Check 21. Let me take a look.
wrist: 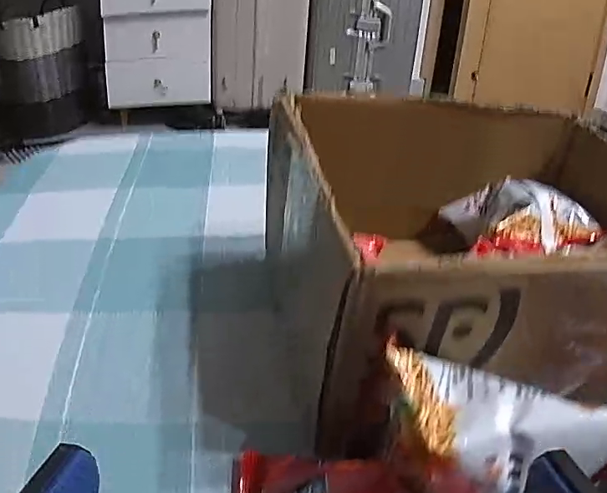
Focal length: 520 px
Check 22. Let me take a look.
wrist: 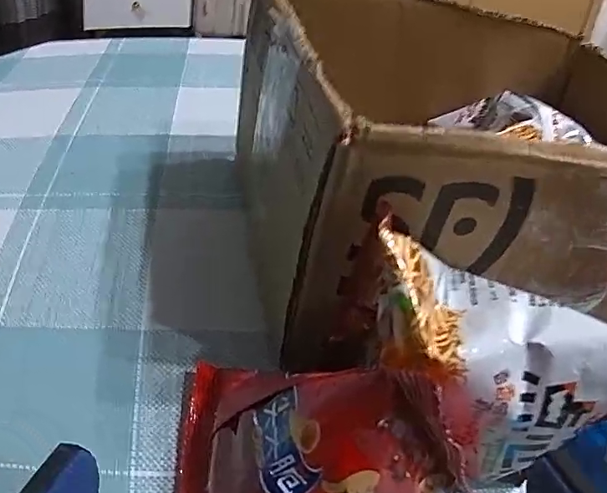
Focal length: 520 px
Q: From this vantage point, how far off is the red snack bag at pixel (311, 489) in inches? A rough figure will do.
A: 4 in
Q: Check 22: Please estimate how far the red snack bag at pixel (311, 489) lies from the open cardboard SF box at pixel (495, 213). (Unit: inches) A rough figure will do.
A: 4 in
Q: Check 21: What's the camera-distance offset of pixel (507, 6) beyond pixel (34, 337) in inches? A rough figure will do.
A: 67 in
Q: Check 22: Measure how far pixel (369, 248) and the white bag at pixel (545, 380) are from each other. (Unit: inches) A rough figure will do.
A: 2 in
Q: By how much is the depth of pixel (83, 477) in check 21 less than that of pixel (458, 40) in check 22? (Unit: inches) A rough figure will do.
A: 7 in
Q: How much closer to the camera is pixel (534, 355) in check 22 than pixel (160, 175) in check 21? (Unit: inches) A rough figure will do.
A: 12 in
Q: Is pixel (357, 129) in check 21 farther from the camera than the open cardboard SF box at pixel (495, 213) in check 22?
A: yep
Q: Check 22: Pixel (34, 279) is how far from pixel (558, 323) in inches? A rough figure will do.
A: 8 in
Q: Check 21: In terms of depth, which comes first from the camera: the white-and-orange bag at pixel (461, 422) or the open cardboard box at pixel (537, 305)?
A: the white-and-orange bag
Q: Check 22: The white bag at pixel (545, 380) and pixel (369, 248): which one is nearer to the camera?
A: the white bag at pixel (545, 380)
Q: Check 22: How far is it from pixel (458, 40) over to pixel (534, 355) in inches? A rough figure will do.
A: 8 in
